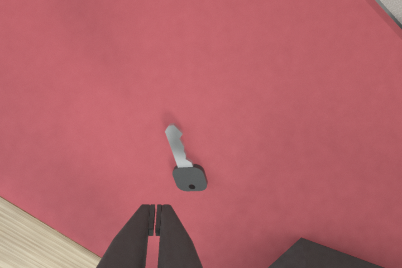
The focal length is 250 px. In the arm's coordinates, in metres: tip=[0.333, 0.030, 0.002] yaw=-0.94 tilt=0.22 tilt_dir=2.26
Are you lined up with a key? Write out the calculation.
Key: pixel (185, 165)
Going straight down, the gripper lands at: (168, 172)
Offset right in the image ≈ 0.010 m
Offset up in the image ≈ 0.011 m
Image right, in the arm's axes = (cos(yaw), sin(yaw)) = (cos(-0.94), sin(-0.94)) = (0.590, -0.808)
Image up, in the arm's axes = (-sin(yaw), cos(yaw)) = (0.808, 0.590)
Move = offset right · image right + offset up · image up = 0.010 · (0.590, -0.808) + 0.011 · (0.808, 0.590) = (0.015, -0.002) m
Goal = tip + move = (0.333, 0.030) + (0.015, -0.002) = (0.348, 0.028) m
Length of the move = √(0.015² + (-0.002)²) = 0.015 m
Lined up (within 0.02 m)? 0.015 < 0.02, so yes
